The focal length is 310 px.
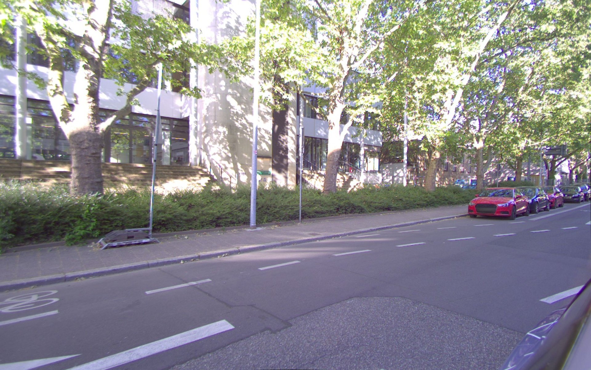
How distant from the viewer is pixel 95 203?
7.11 metres

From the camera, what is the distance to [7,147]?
611 inches

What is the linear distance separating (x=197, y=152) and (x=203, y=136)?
1.05 m

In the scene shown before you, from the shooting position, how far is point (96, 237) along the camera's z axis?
6.93 metres

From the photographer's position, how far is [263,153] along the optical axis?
19500mm

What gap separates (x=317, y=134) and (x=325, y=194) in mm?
17279

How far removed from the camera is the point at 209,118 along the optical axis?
17917 mm

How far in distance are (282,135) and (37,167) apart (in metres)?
12.8

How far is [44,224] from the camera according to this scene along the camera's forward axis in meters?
6.33

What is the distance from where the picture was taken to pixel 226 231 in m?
8.73

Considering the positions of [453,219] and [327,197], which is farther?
[453,219]

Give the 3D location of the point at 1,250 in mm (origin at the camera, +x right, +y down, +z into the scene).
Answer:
(-5459, 1250, 5745)

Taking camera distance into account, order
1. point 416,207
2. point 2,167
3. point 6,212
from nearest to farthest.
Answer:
1. point 6,212
2. point 2,167
3. point 416,207

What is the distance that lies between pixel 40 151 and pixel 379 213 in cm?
1789

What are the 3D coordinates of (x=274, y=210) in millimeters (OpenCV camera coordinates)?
(-571, 944, 10367)

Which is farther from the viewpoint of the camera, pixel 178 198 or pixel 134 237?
pixel 178 198

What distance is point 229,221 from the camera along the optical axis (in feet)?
30.0

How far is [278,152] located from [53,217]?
48.1ft

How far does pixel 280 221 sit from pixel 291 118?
473 inches

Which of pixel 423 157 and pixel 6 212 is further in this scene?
pixel 423 157

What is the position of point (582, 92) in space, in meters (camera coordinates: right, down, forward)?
(21.50, -6.36, 22.60)

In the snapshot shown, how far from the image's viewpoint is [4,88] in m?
15.3

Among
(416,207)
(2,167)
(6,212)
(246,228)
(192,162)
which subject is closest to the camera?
(6,212)
